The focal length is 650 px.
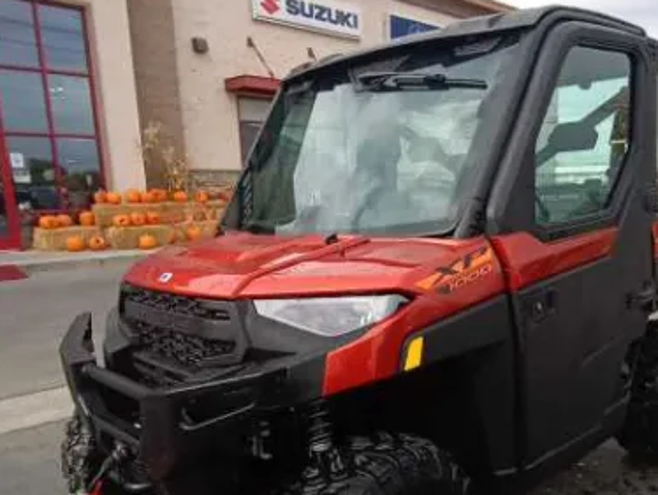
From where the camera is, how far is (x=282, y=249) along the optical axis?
97.2 inches

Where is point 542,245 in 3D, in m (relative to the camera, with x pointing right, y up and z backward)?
(0.82, 0.00, -2.41)

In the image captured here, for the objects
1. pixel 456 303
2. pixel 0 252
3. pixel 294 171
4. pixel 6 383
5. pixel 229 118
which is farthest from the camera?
pixel 229 118

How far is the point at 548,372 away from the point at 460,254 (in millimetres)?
708

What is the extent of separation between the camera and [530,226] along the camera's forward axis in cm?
239

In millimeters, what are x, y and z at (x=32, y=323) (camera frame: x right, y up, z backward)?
(-3569, -968, -8281)

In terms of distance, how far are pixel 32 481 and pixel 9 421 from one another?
1.19 metres

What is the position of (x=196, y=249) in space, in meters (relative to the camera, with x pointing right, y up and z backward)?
(-0.56, -0.02, -2.88)

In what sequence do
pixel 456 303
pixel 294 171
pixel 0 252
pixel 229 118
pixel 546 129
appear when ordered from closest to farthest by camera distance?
pixel 456 303 < pixel 546 129 < pixel 294 171 < pixel 0 252 < pixel 229 118

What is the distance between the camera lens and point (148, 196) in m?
15.0

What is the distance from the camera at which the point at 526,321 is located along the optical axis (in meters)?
2.32

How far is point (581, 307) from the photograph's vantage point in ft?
8.48

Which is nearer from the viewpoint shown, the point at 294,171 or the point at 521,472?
the point at 521,472

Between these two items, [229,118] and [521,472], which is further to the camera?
[229,118]

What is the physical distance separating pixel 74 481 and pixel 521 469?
1906 mm

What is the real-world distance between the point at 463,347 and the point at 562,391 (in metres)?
0.71

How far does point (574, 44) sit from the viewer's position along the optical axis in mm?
2634

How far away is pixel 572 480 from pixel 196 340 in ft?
7.96

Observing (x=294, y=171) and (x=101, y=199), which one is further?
(x=101, y=199)

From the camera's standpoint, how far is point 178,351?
7.73ft

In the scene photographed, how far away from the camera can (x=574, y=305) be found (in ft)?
8.36

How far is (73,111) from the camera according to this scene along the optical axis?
54.1 feet

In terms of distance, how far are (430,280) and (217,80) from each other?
710 inches
